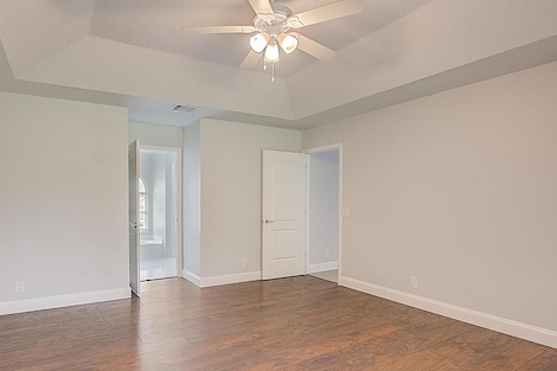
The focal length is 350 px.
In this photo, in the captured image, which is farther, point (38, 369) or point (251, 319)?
point (251, 319)

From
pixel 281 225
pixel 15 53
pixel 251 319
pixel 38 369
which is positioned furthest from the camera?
pixel 281 225

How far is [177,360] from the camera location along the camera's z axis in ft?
8.87

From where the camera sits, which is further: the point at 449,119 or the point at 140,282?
the point at 140,282

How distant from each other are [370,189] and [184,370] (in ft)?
11.0

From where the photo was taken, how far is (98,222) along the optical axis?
4322mm

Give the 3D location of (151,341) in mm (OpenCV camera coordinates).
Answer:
(-1172, 1440, 3067)

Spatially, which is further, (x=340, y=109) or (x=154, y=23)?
(x=340, y=109)

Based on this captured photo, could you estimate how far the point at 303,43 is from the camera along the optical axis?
9.27 feet

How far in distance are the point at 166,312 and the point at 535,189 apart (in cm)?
395

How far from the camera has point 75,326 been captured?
11.2 ft

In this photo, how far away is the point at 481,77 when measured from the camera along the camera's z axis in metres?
3.59

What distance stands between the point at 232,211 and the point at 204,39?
2.65 meters

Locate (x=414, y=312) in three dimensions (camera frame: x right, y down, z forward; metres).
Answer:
(1.57, 1.48, 4.02)

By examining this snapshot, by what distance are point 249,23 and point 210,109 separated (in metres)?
1.61

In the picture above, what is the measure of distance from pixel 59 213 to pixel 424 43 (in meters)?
4.35

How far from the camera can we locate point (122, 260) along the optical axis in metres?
4.47

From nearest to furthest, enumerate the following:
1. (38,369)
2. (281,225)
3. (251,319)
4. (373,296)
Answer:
1. (38,369)
2. (251,319)
3. (373,296)
4. (281,225)

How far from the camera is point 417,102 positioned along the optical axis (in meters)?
4.31

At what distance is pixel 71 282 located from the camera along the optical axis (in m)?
4.11

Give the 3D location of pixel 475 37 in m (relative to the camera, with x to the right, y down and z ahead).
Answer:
(1.63, -1.21, 3.04)

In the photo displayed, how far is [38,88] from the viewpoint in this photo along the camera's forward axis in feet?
12.3

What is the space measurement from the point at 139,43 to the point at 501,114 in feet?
12.0
